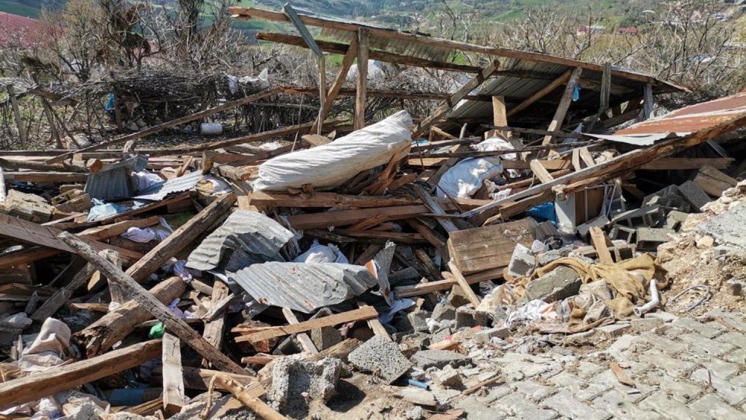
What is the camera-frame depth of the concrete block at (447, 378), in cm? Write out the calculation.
Edge pixels: (432, 376), (462, 379)
Real size across the view ≈ 21.7 cm
Apparent size = √((462 - 432)² + (379 - 376)²) = 30 px
Focal length ≈ 510 px
Distance from the camera = focal length · real size / apparent size = 510 · 21.7 / 30 = 368.9 cm
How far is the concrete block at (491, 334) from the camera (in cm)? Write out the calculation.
Edge pixels: (474, 338), (510, 330)
Real size across the view ≈ 33.5 cm
Apparent size = √((510 - 474)² + (338 - 330)²) = 37 px
Distance from the camera = focal length · real size / apparent size = 510 · 33.5 / 37 = 461.8 cm
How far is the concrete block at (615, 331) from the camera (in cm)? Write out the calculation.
Edge pixels: (598, 331), (630, 325)
Real size across the view ≈ 28.6 cm
Apparent size = √((630 - 598)² + (331 - 325)²) = 33 px
Distance from the camera = focal length · real size / apparent size = 510 · 28.6 / 33 = 442.0 cm
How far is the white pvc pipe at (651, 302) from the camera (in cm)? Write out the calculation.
Edge pixels: (655, 279), (636, 314)
Real size across the view ≈ 37.4 cm
Apparent size = √((655 - 636)² + (314 - 279)²) = 40 px
Distance from the camera = focal length · real size / apparent size = 510 · 37.4 / 40 = 476.9 cm
